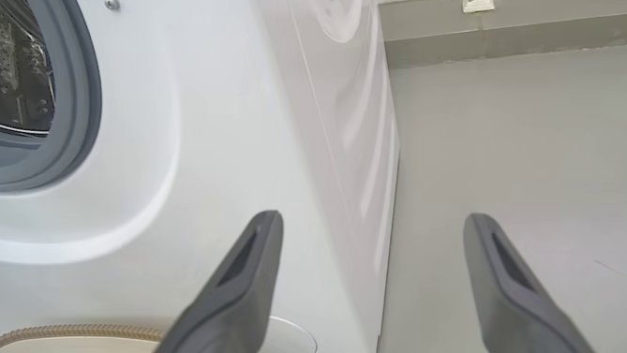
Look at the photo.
> What's the depth to point 98,329?
about 20 inches
> What is the depth value of point 178,249?
about 17 inches
> distance camera point 354,52
about 20 inches
> is point 7,36 nearer to camera compared to point 252,180
nope
> Is point 422,21 nearer to the camera than point 306,52, or the other way round?
point 306,52
> Find the distance between point 306,52 and point 7,36.
about 23 inches
> What is the distance between point 178,249 and point 252,180, measured point to point?
about 5 inches
